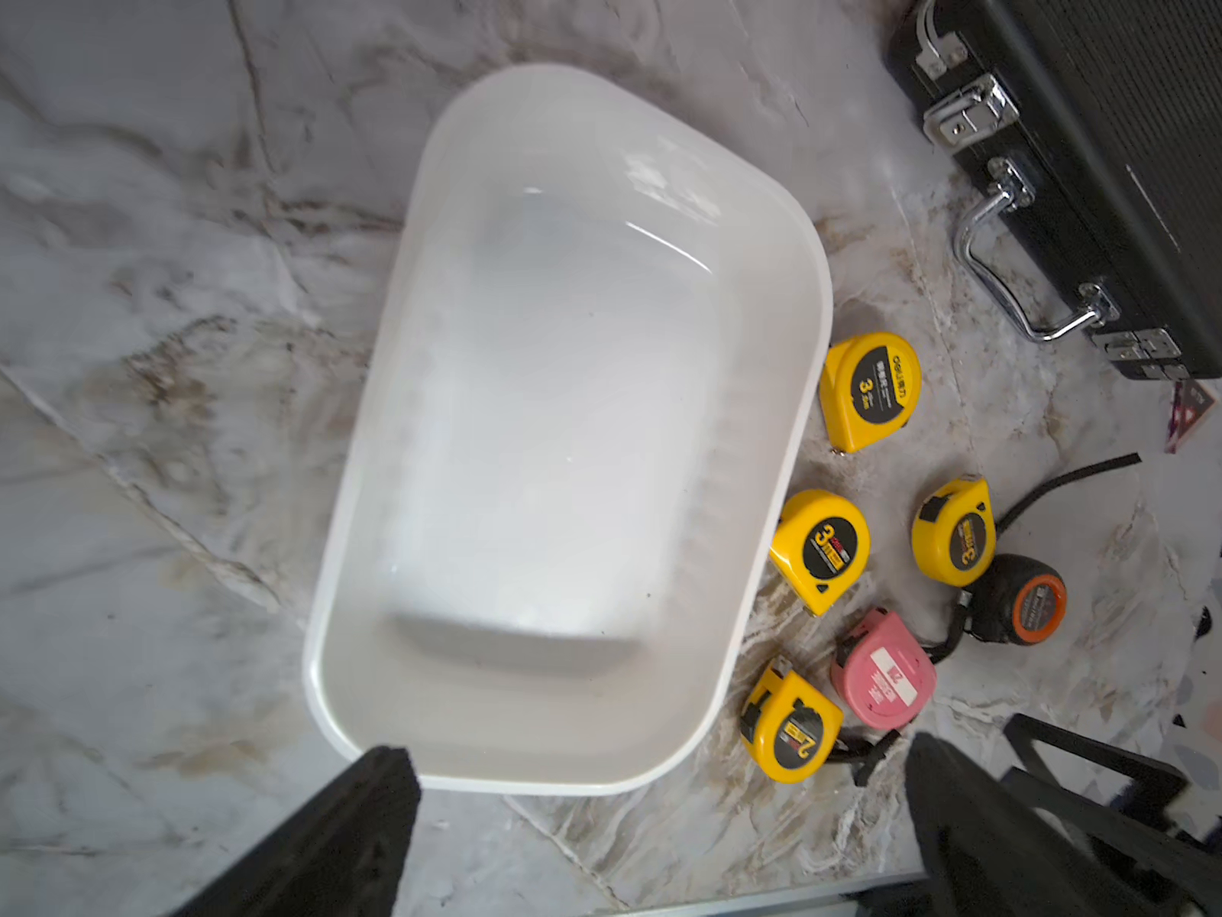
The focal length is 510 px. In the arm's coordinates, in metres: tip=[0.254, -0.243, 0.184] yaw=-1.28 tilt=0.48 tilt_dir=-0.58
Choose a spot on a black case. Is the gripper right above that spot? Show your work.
Black case: pixel (1191, 106)
Spot straight below the gripper: (531, 531)
Gap right in the picture ≈ 0.343 m
Gap up in the picture ≈ 0.203 m
Picture right, in the arm's axes = (cos(yaw), sin(yaw)) = (cos(-1.28), sin(-1.28)) = (0.287, -0.958)
Picture up, in the arm's axes = (-sin(yaw), cos(yaw)) = (0.958, 0.287)
Move = gap right * picture right + gap up * picture up = 0.343 * (0.287, -0.958) + 0.203 * (0.958, 0.287) = (0.293, -0.270) m
Target = tip + move = (0.254, -0.243) + (0.293, -0.270) = (0.547, -0.513) m
Length of the move = sqrt(0.293^2 + (-0.270)^2) = 0.398 m
Lined up (within 0.02 m)? 0.398 >= 0.02, so no
